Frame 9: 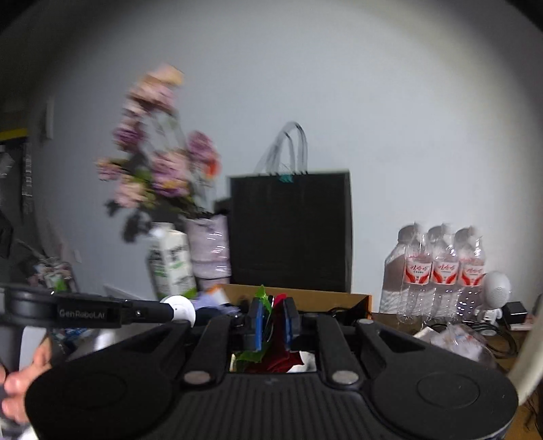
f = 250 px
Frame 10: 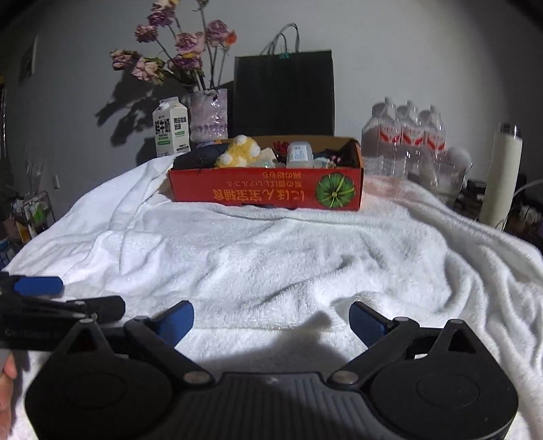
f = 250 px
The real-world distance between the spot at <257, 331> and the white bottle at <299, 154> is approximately 11.5 inches.
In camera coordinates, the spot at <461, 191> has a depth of 20.3 inches.
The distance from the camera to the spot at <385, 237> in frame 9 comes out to 19.6 inches.
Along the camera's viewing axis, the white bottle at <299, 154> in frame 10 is 14.8 inches out.
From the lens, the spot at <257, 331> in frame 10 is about 6.7 inches away.
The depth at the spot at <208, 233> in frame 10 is 12.9 inches.
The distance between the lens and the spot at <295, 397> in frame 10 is 1.9 inches.
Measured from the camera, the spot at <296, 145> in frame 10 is 15.7 inches away.
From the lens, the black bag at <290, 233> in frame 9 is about 18.7 inches away.
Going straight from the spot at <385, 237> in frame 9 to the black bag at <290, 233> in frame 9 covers 8.2 inches.
